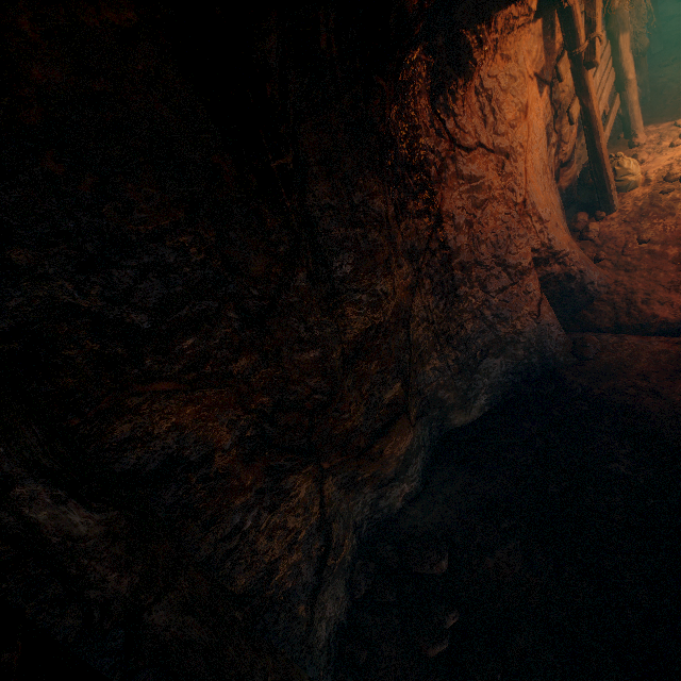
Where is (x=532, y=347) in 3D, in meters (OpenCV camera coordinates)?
(2.77, 0.10, 4.90)

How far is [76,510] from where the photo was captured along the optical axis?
1.15m

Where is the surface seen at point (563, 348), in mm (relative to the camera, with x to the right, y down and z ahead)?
(3256, 117, 4973)

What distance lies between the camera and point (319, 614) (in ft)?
10.0

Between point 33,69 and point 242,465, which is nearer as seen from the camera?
point 33,69

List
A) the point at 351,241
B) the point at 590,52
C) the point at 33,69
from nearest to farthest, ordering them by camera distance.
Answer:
the point at 33,69 → the point at 351,241 → the point at 590,52

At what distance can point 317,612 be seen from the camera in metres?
3.04

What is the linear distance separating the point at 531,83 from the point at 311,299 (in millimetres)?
5132

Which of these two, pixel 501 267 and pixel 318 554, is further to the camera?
pixel 501 267

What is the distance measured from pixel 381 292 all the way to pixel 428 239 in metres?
1.22

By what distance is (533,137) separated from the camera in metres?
5.04

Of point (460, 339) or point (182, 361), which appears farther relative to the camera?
point (460, 339)

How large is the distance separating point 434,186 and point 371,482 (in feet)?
10.9

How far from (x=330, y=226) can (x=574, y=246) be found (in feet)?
16.6

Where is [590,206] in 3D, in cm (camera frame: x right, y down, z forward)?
(516, -276, 704)

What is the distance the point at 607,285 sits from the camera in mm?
5648

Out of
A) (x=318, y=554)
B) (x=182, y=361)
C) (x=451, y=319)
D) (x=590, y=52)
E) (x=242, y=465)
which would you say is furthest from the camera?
(x=590, y=52)

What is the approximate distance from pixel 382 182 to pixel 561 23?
190 inches

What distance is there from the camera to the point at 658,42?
346 inches

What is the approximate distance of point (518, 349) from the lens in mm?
4914

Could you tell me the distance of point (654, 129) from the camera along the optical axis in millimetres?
7301

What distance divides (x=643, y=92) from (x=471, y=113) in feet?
23.6

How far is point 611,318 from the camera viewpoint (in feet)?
17.7
